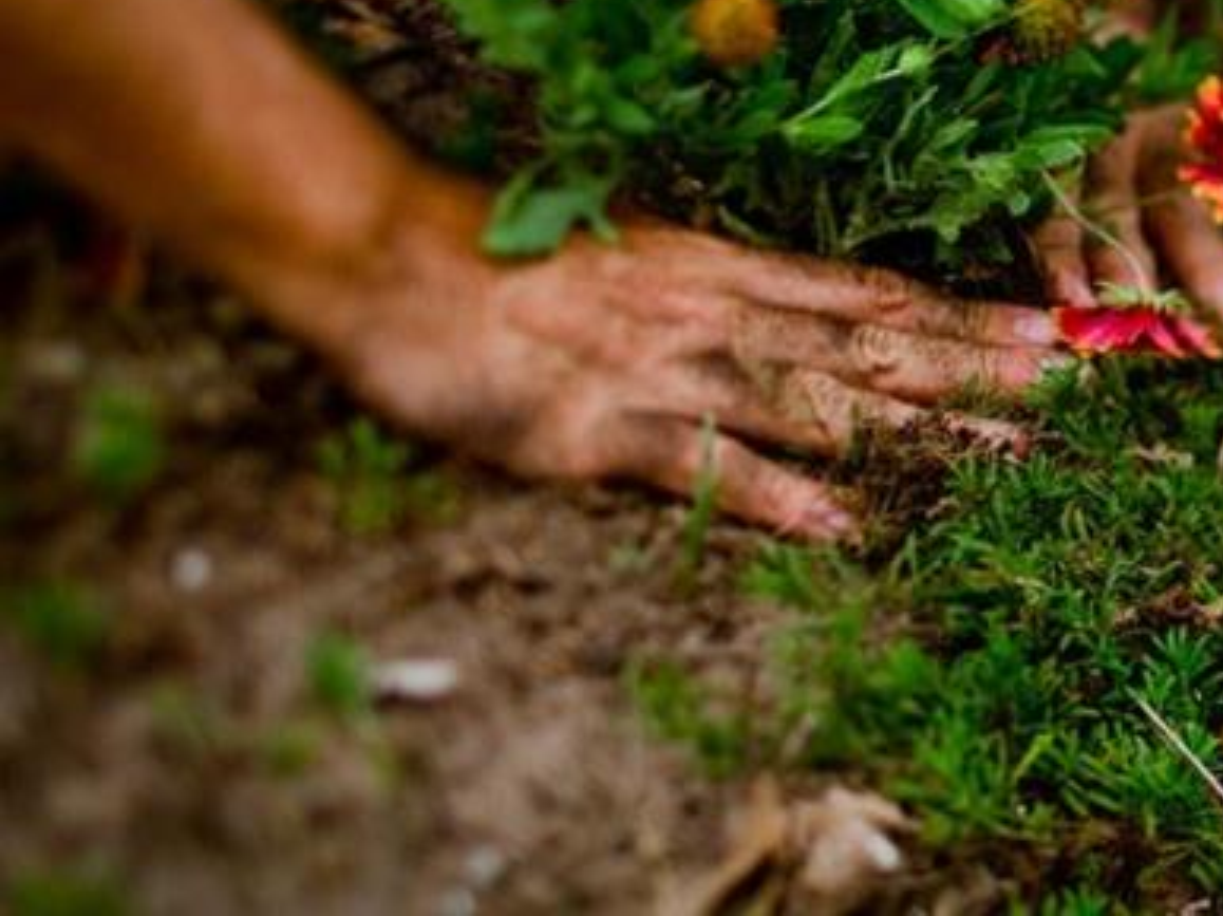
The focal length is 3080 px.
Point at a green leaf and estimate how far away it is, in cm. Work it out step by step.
Pixel: (546, 213)
Edges: (486, 232), (609, 194)
Apparent size = sqrt((609 - 486)**2 + (232 - 194)**2) = 129 px
Real size ~ 3.1 cm
Depth = focal length * real size / apparent size = 3080 * 3.1 / 129 = 74.0 cm
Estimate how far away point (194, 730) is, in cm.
65.7
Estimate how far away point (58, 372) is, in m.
0.67
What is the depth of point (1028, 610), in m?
0.82
